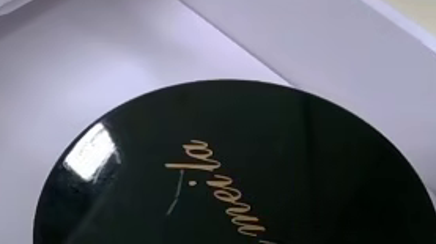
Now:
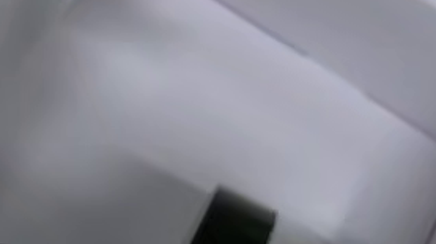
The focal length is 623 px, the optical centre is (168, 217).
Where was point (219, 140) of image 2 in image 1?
hidden
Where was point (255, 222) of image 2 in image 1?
moved
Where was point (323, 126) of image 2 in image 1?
hidden
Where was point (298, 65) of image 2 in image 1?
hidden
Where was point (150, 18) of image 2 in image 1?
[159, 41]
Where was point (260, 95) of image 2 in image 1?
hidden
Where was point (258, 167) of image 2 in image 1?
hidden
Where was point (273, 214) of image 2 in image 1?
moved
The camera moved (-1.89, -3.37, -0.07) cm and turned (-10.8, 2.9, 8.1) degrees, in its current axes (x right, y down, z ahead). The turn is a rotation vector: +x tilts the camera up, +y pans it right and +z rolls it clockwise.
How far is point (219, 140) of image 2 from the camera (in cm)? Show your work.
In image 1: hidden, so can't triangulate
Depth ≈ 18.7 cm
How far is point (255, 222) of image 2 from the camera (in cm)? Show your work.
In image 1: it moved, so can't triangulate
Depth ≈ 12.6 cm
